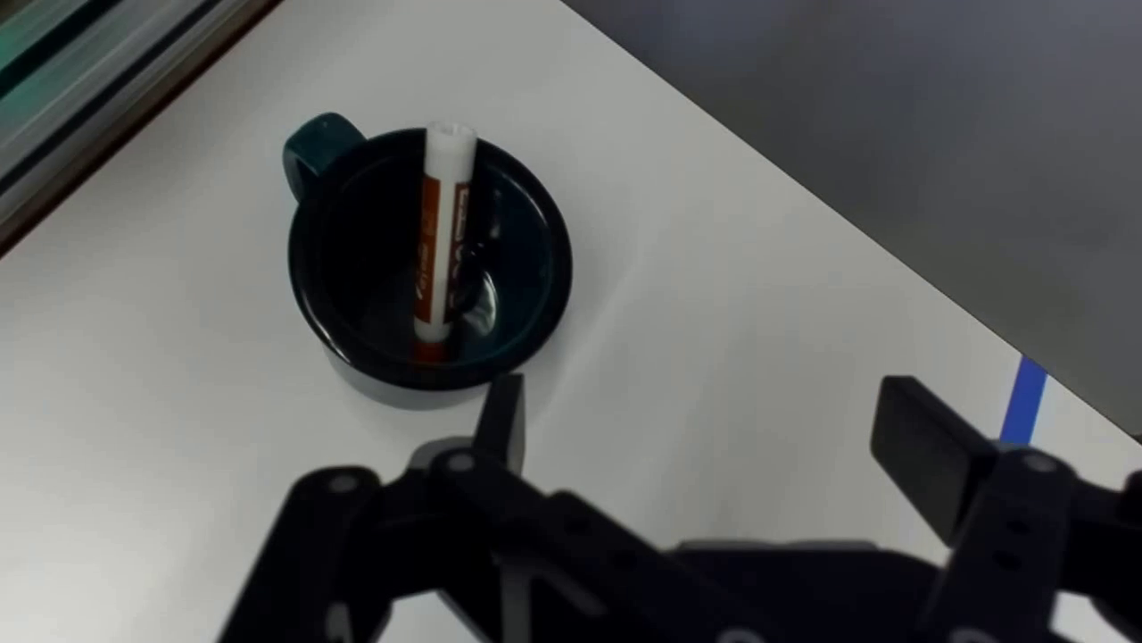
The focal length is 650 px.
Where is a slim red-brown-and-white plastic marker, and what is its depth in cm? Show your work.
Location: (450, 139)
Edges: (419, 239), (462, 243)
Apparent size = sqrt((462 - 419)^2 + (243 - 239)^2) = 43 px
Actual size: about 1.7 cm
Distance = focal length * actual size / apparent size = 650 * 1.7 / 43 = 25.7 cm
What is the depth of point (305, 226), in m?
0.241
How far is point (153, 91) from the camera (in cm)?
31.2
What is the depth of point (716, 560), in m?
0.093
